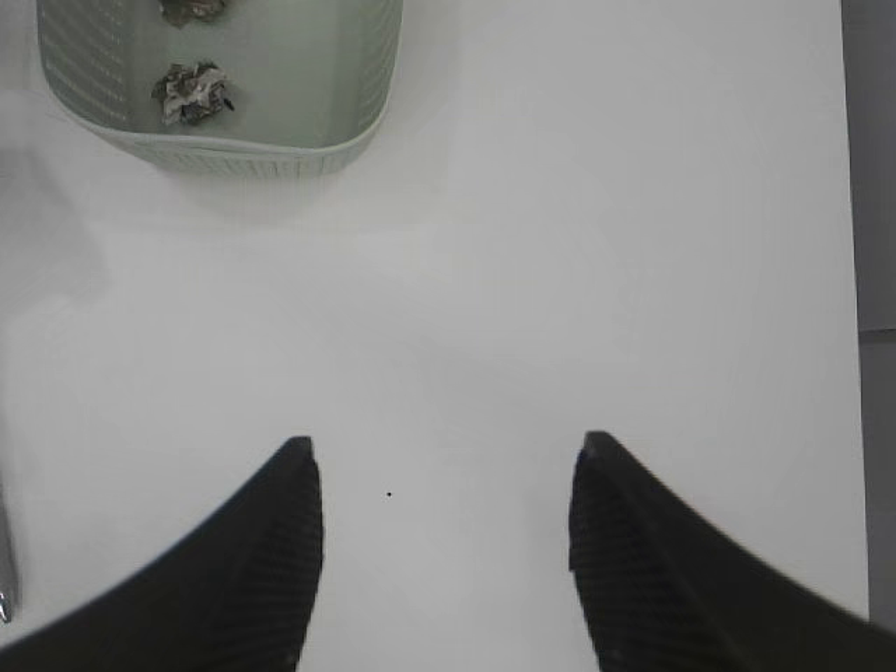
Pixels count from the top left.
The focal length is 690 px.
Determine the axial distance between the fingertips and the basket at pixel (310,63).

Roughly 323mm

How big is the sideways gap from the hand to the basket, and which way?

71mm to the left

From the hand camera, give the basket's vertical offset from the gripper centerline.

37mm up

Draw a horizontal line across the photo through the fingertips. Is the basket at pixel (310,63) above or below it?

Above

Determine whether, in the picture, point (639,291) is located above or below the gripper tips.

Above

